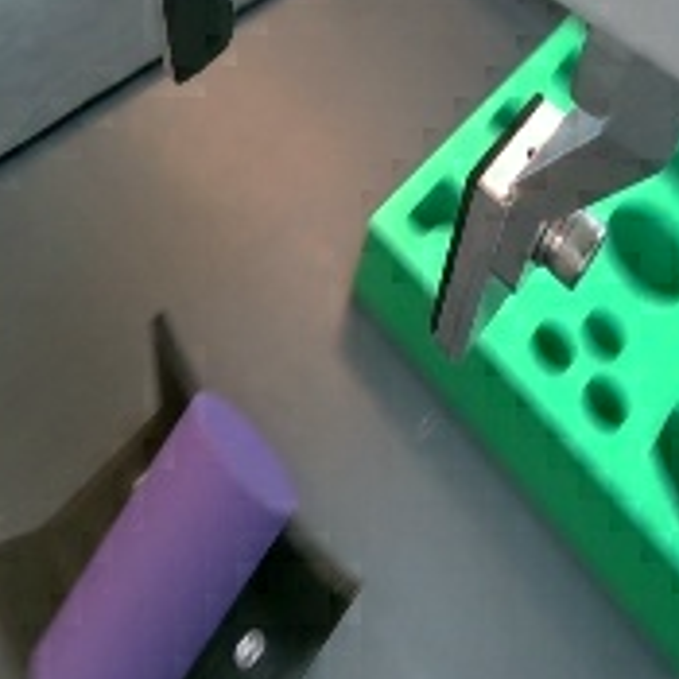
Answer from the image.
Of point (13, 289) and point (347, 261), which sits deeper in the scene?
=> Point (347, 261).
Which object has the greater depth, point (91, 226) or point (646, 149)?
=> Point (91, 226).
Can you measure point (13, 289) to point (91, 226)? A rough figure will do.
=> About 5 cm.
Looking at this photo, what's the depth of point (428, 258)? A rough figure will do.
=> About 33 cm.
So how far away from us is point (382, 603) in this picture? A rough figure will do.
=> About 31 cm.
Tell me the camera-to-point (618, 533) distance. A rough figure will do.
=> About 31 cm.
